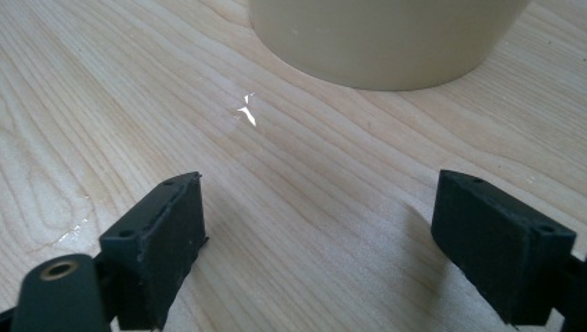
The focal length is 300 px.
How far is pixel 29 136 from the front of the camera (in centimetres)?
12.1

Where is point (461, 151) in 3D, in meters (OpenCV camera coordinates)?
(0.067, -0.006, 0.119)

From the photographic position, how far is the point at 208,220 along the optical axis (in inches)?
4.13

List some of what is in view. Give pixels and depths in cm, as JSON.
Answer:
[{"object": "container", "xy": [388, 36], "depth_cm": 10.8}]

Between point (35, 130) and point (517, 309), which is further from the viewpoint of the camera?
point (35, 130)

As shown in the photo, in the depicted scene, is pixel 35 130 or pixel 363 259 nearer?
pixel 363 259

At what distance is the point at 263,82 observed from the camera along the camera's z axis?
0.14 metres

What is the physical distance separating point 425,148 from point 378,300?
62 mm

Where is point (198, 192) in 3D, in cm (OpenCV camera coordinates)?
(-2.7, 0.7, 8.6)

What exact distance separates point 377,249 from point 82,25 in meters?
0.18

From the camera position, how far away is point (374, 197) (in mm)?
109

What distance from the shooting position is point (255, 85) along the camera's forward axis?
0.14 m

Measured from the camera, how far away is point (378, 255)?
0.10m

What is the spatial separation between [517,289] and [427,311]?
0.04 metres

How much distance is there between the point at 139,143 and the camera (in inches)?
4.71

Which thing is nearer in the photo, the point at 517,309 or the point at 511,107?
the point at 517,309

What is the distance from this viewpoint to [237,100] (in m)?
0.13

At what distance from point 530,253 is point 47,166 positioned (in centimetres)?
15.2
